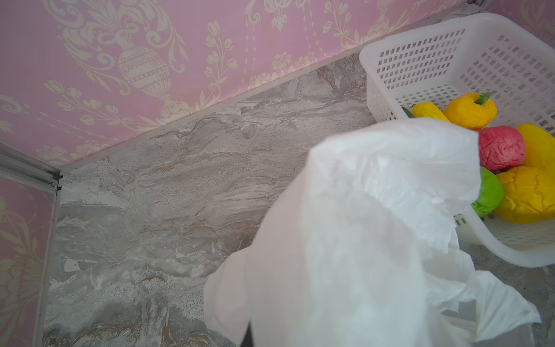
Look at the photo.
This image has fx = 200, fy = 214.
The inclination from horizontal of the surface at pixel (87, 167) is 0°.
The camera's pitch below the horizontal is 63°.
